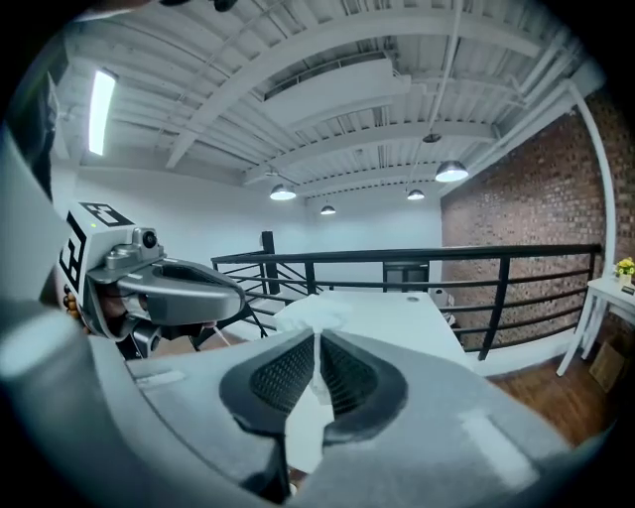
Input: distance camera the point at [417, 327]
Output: roughly 0.44 m
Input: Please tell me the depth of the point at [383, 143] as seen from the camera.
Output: roughly 2.10 m
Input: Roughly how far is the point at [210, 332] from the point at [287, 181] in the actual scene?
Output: roughly 4.43 m
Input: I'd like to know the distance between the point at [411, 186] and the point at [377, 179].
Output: roughly 2.17 m
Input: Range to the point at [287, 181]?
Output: roughly 4.21 m
